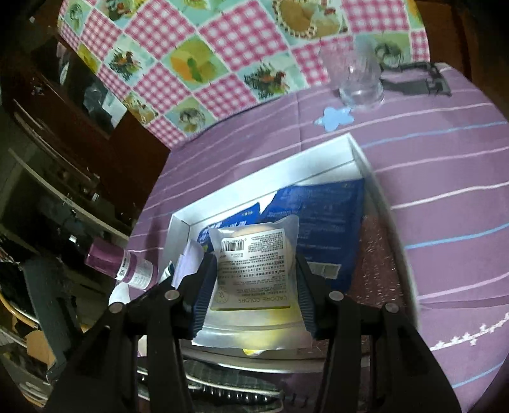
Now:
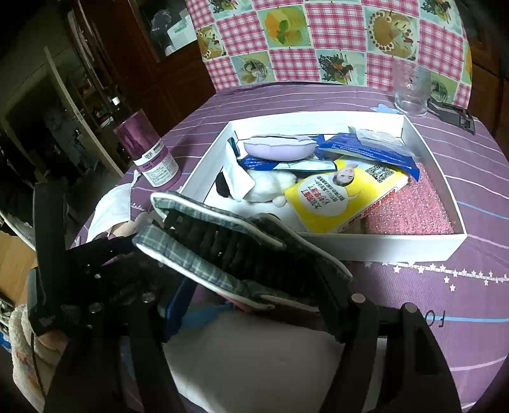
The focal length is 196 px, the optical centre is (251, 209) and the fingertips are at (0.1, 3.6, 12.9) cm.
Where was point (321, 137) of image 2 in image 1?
[257, 207]
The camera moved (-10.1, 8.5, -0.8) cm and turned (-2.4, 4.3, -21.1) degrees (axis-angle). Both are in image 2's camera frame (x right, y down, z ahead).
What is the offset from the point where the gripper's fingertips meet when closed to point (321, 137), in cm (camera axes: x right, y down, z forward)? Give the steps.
In image 1: (257, 207)
Lens distortion: too large to triangulate
Depth ≈ 25.0 cm
Right of the camera ≈ 9.8 cm
Down from the camera ≈ -10.2 cm
From the fingertips = (right, down, depth) − fingertips = (9.8, -10.2, 25.0) − (0.1, 3.6, 12.9) = (9.7, -13.8, 12.1) cm
Between the fingers? no
